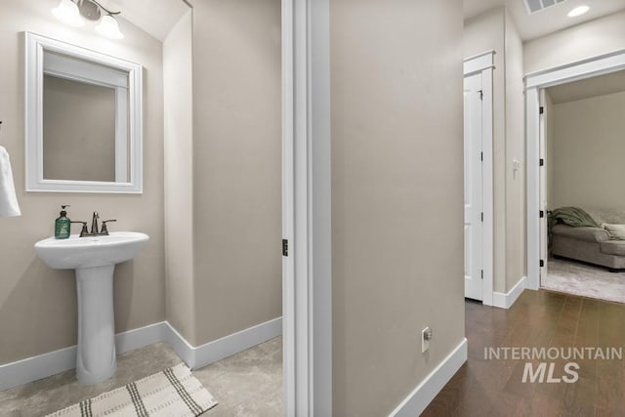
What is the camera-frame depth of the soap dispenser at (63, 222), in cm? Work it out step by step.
Edges: (63, 205), (62, 239)
Physical size across the view ~ 20.1 cm
Apparent size = sqrt((63 - 62)**2 + (239 - 205)**2) = 34 px
Focal length ~ 300 px
Depth = focal length * physical size / apparent size = 300 * 20.1 / 34 = 177.4 cm
